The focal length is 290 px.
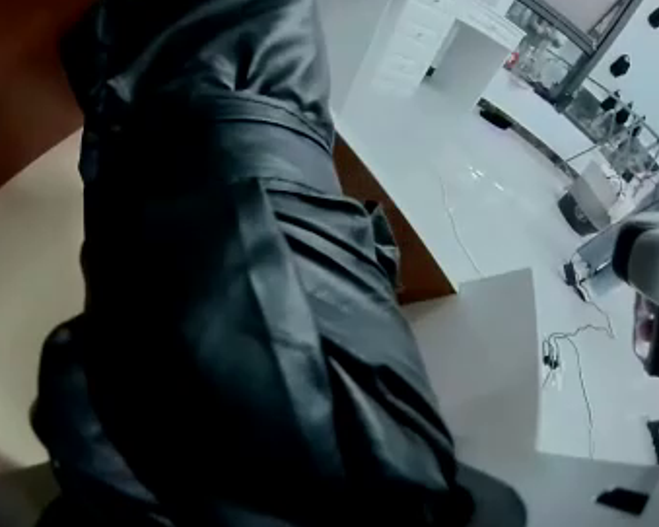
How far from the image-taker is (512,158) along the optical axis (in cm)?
201.0

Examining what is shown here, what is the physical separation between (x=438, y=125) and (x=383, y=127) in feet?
1.766

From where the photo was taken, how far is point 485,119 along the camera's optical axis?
228.5 centimetres

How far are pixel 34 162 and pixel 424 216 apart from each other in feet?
3.757

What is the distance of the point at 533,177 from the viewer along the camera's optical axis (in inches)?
77.93

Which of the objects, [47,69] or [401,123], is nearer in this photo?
[47,69]

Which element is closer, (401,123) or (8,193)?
(8,193)

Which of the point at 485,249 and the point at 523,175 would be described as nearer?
the point at 485,249

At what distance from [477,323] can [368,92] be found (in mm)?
1790

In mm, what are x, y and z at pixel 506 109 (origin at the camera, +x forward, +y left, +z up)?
(2389, -1642, 1381)

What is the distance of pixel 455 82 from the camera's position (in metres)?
2.145

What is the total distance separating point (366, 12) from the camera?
48.9 centimetres

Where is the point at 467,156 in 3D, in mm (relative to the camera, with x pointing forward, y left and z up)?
(1643, -818, 621)

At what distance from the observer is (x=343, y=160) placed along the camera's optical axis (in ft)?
0.561

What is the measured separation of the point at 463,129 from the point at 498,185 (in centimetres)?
55.3

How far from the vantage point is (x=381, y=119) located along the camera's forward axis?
1.476 metres

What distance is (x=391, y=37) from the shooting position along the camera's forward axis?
1459mm

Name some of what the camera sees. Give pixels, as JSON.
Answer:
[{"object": "umbrella", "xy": [230, 296]}]
